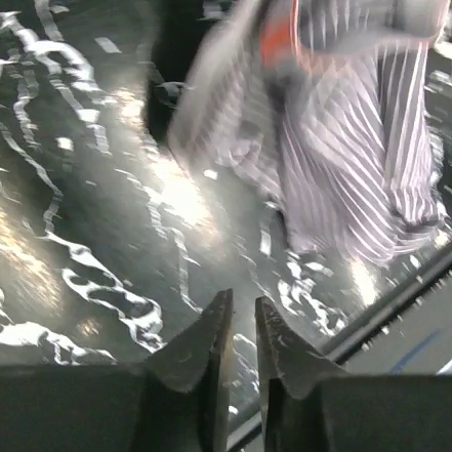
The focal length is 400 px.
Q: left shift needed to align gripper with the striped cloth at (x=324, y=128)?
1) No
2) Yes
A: 1)
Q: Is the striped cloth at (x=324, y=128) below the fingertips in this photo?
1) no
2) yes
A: 1)
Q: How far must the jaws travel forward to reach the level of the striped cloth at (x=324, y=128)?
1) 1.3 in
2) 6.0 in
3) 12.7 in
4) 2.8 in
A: 2)
